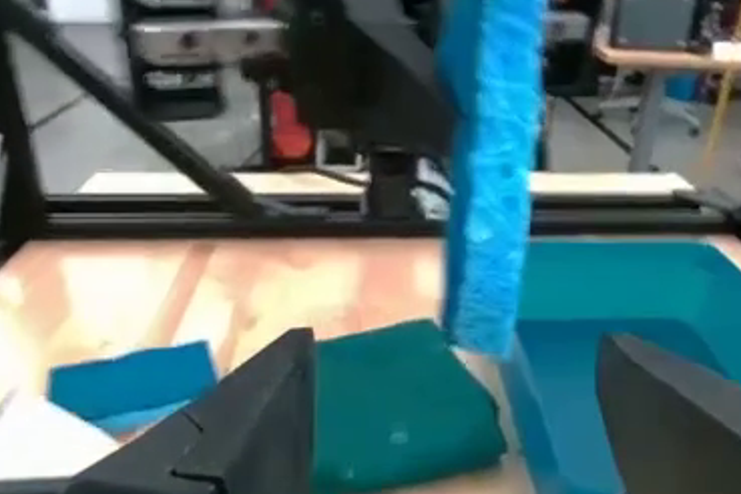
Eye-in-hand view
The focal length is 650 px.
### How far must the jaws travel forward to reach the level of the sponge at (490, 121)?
Close to 61 millimeters.

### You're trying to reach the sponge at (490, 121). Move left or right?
Should be right.

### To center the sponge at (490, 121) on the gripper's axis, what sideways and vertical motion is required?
It's 10 millimeters to the right and 29 millimeters up in the gripper's frame.

